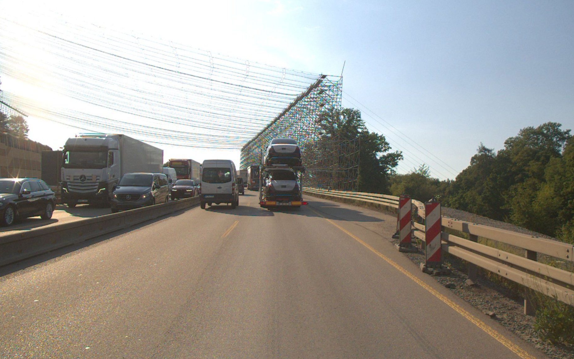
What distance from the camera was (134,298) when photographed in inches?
257

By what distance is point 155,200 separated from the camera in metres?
24.3

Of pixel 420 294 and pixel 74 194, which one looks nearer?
pixel 420 294

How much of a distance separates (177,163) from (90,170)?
108 feet

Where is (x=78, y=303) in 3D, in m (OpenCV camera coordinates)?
(-2.62, 1.49, 6.35)

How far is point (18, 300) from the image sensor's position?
6.55 m

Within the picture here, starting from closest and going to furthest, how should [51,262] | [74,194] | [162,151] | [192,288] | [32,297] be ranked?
[32,297] → [192,288] → [51,262] → [74,194] → [162,151]

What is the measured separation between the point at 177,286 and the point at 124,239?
631 centimetres

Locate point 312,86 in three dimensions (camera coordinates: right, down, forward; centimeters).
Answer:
(394, -1378, 7761)

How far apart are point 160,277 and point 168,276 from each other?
17cm

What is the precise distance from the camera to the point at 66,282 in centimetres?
759

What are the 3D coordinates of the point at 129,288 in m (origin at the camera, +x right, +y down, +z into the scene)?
(-2.28, 1.50, 7.31)

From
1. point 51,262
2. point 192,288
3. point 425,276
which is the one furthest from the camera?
point 51,262

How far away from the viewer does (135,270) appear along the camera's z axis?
8628 mm

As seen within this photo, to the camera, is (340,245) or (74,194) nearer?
(340,245)

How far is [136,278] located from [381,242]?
706cm

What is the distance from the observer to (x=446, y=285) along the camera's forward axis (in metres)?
7.67

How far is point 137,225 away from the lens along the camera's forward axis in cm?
1735

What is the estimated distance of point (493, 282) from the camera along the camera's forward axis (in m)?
8.26

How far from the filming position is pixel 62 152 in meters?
30.6

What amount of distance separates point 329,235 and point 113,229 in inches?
249

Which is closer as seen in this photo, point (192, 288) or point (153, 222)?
point (192, 288)

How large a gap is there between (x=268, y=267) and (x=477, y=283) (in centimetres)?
351
